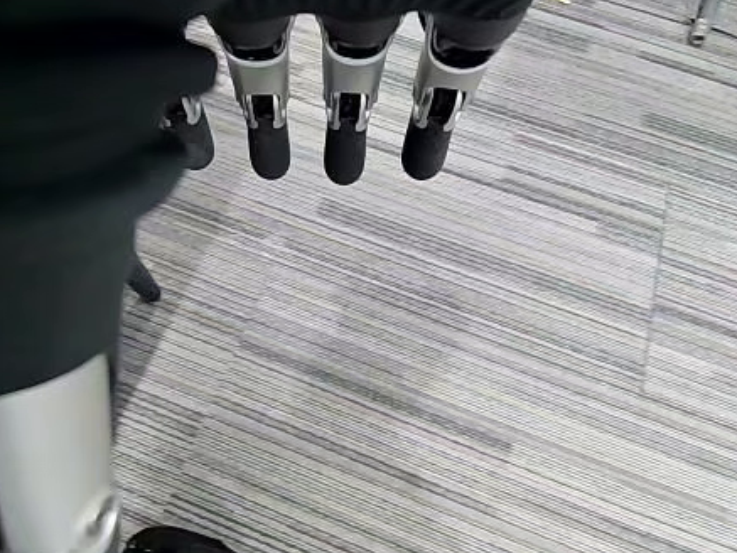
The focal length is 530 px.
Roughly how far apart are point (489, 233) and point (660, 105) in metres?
0.339

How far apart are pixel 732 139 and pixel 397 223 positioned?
0.493 meters

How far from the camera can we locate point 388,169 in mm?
713

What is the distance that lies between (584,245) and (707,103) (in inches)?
12.54

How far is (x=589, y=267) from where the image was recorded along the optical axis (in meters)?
0.686

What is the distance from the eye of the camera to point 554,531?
22.02 inches

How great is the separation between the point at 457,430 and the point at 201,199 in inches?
16.41

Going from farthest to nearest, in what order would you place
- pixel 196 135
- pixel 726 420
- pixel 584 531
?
1. pixel 726 420
2. pixel 584 531
3. pixel 196 135

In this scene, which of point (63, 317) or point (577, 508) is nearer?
point (63, 317)

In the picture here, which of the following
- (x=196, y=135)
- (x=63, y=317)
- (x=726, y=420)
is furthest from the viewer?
(x=726, y=420)

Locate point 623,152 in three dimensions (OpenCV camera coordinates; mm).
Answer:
(342, -168, 762)

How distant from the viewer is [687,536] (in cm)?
57.4

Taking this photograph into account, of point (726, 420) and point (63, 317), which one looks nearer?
point (63, 317)

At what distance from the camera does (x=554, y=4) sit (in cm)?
86.4

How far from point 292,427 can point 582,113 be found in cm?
58.7

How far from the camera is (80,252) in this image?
5.7cm

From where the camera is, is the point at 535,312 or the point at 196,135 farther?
the point at 535,312

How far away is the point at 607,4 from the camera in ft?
2.875

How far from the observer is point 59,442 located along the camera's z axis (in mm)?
65

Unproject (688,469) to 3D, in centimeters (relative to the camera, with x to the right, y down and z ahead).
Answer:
(33.5, 20.4, 60.1)

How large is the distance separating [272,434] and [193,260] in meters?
0.230

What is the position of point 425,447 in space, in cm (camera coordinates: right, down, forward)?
(6.0, 18.3, 57.6)

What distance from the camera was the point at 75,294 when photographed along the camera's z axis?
59 millimetres
